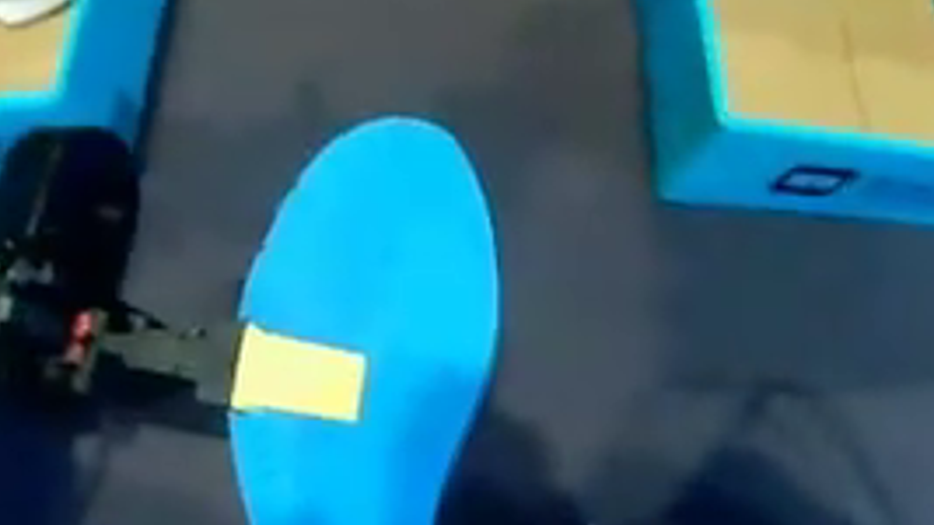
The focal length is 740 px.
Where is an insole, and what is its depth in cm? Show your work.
Pixel: (379, 264)
Edge pixels: (233, 440), (453, 460)
Span in the image = √((453 − 233)² + (460 − 440)²) = 221 px
Physical span ≈ 7.3 cm
Distance from the camera = focal length × physical span ÷ span in the image = 740 × 7.3 ÷ 221 = 24.4 cm
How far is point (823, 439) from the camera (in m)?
0.50
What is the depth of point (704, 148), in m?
0.44
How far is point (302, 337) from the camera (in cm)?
24.6
